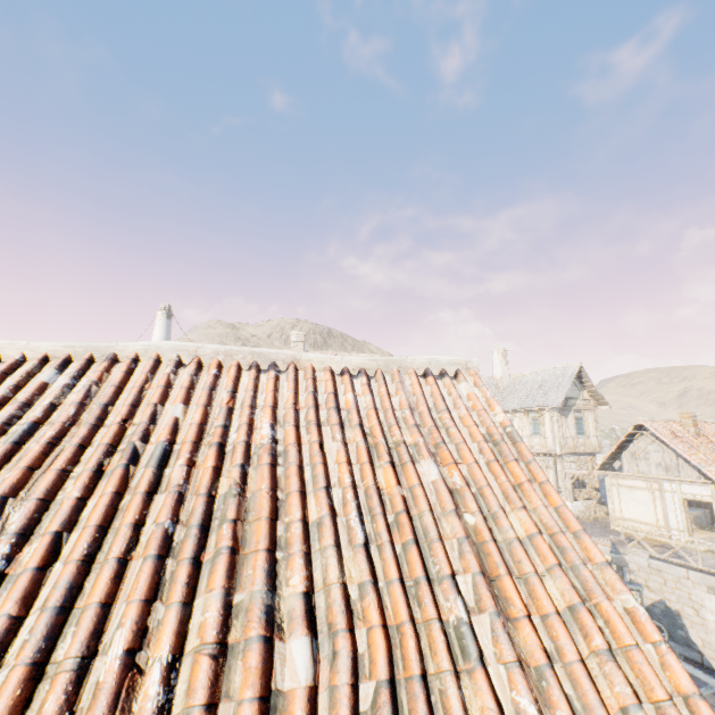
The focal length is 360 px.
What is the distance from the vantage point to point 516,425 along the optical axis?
26.9m

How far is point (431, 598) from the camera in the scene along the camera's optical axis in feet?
6.64

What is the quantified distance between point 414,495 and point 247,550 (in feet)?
3.86

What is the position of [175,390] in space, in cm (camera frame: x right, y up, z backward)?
(-162, -30, -325)

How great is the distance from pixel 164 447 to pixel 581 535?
3026mm

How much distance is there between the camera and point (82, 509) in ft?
7.34

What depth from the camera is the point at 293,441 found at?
113 inches

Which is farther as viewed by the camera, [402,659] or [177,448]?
[177,448]

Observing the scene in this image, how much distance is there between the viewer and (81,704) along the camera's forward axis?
5.04 ft

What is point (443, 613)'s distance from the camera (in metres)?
2.02

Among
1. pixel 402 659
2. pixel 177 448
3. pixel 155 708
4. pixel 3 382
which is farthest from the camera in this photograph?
pixel 3 382

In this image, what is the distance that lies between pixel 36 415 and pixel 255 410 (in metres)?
1.57

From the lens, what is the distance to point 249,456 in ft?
9.00

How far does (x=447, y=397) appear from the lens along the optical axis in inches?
148

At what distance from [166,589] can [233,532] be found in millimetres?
412

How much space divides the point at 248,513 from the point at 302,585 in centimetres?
60

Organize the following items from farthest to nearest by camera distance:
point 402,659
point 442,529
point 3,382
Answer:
point 3,382 > point 442,529 > point 402,659

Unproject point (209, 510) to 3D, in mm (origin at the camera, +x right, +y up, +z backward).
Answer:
(-945, -989, -2332)

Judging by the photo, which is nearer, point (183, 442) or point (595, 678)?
point (595, 678)

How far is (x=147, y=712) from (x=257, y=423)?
1.79 meters

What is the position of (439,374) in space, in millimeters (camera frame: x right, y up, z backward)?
(920, -206, -4078)

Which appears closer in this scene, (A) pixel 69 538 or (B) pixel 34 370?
(A) pixel 69 538

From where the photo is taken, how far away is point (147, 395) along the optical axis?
124 inches
